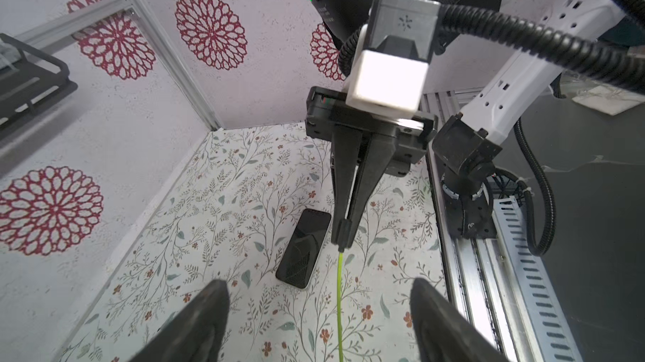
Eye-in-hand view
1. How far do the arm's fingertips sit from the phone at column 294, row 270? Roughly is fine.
From the fingertips, the distance to the phone comes to 38cm.
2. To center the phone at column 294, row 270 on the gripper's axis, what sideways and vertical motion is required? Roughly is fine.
To center the phone at column 294, row 270 on the tool axis, the gripper moves 6cm to the left and 29cm down.
